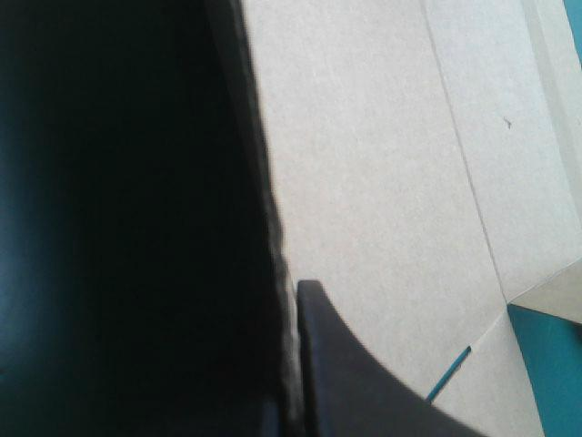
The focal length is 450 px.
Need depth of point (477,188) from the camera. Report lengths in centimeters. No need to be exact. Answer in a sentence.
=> It's roughly 28 centimetres from the lens.
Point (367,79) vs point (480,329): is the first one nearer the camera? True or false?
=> true
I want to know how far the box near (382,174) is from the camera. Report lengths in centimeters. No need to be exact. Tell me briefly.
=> Somewhere near 22 centimetres.
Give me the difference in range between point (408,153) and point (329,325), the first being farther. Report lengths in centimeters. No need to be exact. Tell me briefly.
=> Roughly 14 centimetres farther from the camera.
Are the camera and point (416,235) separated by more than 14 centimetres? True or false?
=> true
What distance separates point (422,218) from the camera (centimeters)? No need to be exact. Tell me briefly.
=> Roughly 23 centimetres from the viewpoint.
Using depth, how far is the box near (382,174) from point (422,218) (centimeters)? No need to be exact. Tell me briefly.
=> Approximately 4 centimetres.
